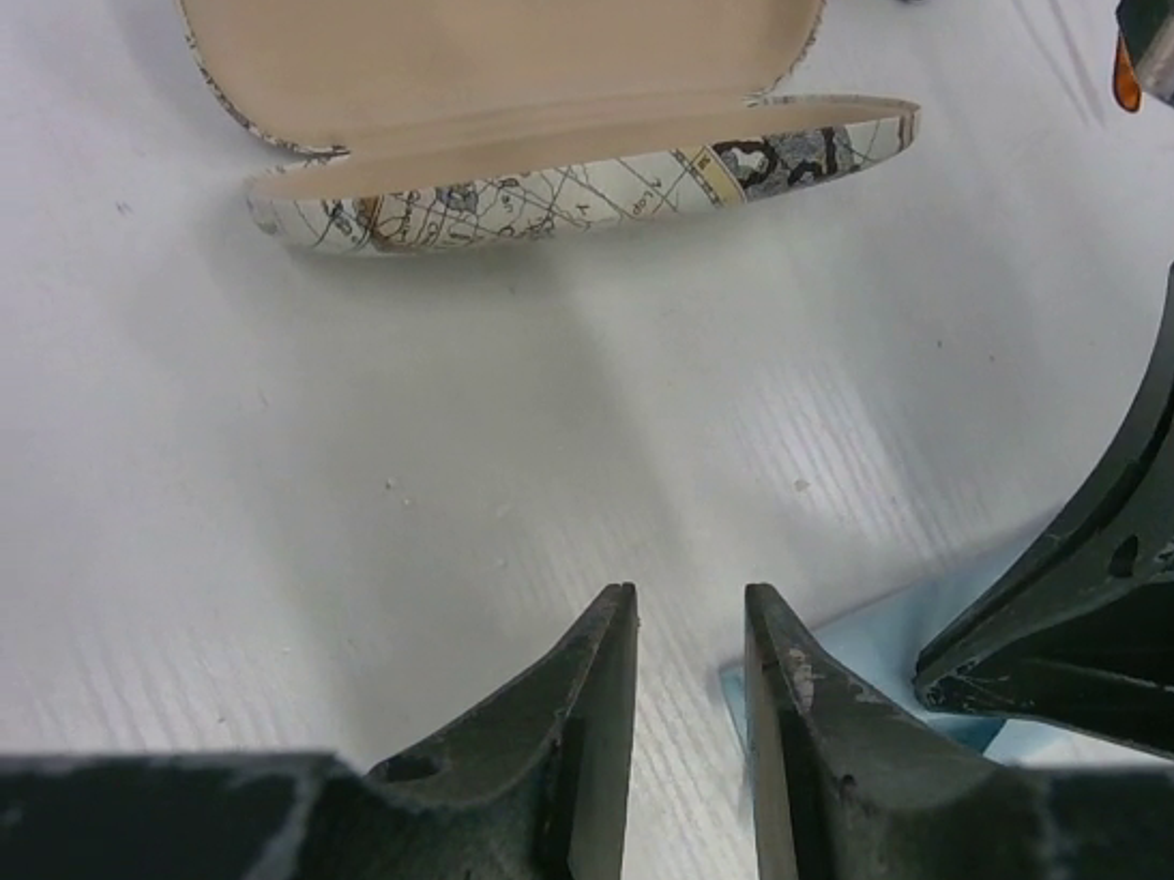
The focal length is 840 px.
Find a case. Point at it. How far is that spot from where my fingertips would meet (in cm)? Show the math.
Where the fingertips would meet: pixel (686, 602), depth ≈ 14.9 cm
Case: pixel (464, 114), depth ≈ 21.0 cm
Forward = object depth - fingertip depth = 21.0 - 14.9 = 6.1 cm
Right of the fingertips ≈ -5.7 cm
Down from the fingertips ≈ -11.5 cm
Total distance = sqrt(forward^2 + right^2 + down^2) = sqrt(6.1^2 + (-5.7)^2 + (-11.5)^2) = 14.2 cm
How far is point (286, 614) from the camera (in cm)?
17.6
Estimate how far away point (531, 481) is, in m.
0.202
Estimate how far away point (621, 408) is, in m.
0.214
